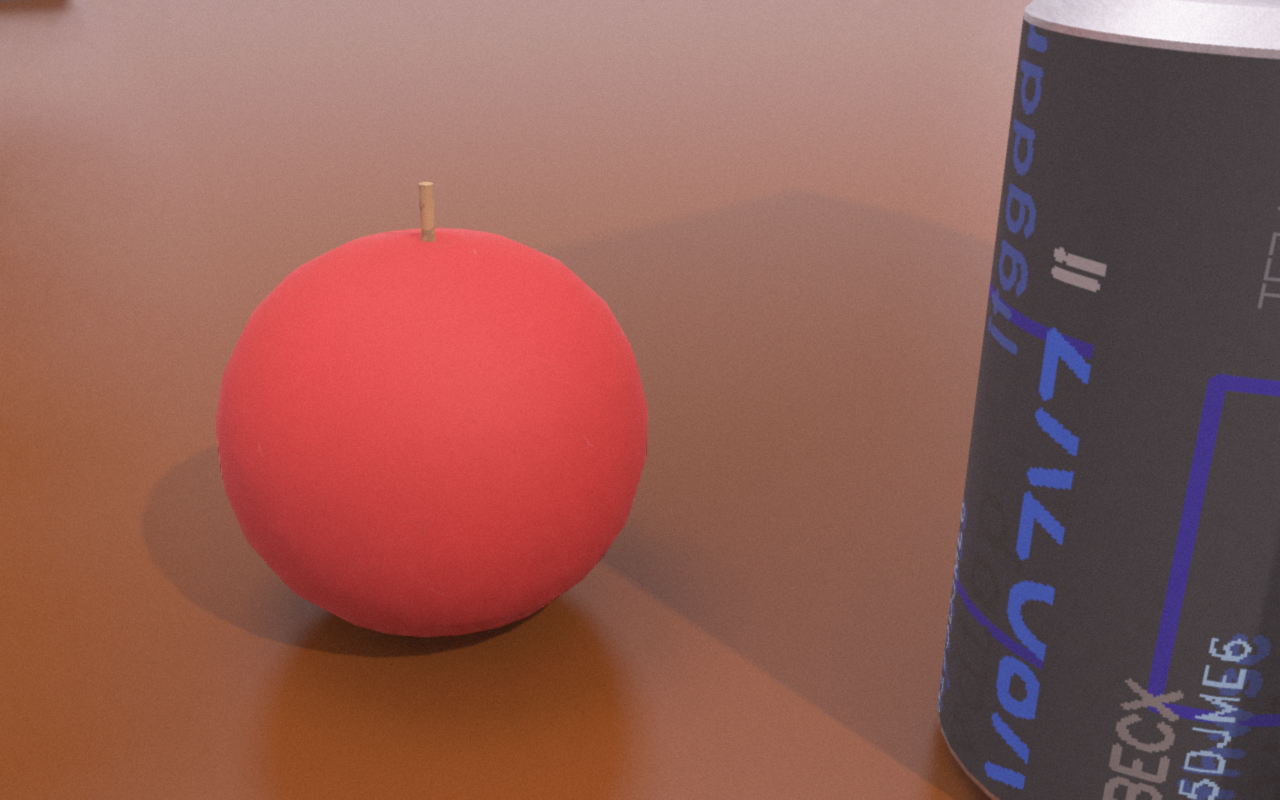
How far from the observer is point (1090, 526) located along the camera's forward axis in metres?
0.174

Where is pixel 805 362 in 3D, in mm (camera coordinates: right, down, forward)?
(49, -11, 384)

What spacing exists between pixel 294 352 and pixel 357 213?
1.098ft

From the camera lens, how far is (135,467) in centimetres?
31.1

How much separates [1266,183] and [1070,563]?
0.057m

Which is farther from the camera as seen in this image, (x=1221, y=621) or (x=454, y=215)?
(x=454, y=215)

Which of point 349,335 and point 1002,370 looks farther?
point 349,335

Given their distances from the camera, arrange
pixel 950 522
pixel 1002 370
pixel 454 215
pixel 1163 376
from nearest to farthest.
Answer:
pixel 1163 376 < pixel 1002 370 < pixel 950 522 < pixel 454 215

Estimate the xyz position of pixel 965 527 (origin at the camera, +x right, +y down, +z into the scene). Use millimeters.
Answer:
(50, 20, 201)

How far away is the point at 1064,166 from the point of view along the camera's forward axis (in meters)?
0.165

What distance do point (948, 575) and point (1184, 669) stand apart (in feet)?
0.321

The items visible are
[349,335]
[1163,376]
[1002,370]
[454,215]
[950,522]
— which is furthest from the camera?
[454,215]

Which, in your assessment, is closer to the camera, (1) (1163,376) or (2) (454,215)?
(1) (1163,376)

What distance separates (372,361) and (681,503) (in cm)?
10.9

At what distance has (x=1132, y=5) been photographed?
156mm

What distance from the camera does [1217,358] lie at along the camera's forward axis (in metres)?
0.157

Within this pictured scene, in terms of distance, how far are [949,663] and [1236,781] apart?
4.6cm

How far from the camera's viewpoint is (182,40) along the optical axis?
1018mm

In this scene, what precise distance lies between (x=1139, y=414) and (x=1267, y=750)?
0.051 m

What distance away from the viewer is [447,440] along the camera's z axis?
20.6 centimetres

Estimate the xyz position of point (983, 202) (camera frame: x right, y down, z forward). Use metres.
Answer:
(0.151, -0.087, 0.570)

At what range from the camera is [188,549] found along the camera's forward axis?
27.5 centimetres

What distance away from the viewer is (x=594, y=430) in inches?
8.68
